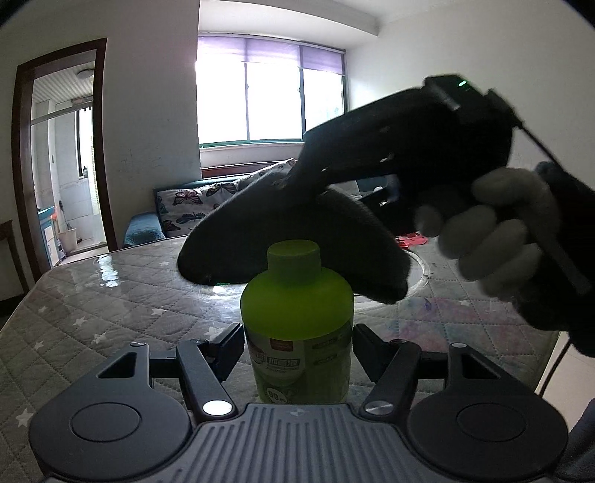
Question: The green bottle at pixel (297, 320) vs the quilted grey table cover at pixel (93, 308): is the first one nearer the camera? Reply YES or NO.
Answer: YES.

